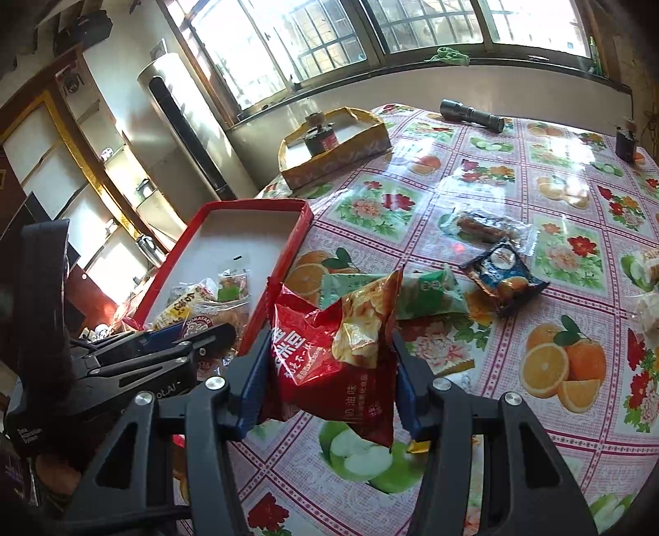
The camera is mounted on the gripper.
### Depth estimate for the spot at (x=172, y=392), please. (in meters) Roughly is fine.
0.10 m

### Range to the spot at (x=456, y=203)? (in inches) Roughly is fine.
11 in

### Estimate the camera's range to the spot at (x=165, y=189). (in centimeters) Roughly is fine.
164 cm

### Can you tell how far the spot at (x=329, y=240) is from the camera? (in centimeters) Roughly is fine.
29 cm

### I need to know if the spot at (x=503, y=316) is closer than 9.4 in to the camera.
Yes

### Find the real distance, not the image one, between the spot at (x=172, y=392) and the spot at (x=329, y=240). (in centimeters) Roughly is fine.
23 cm

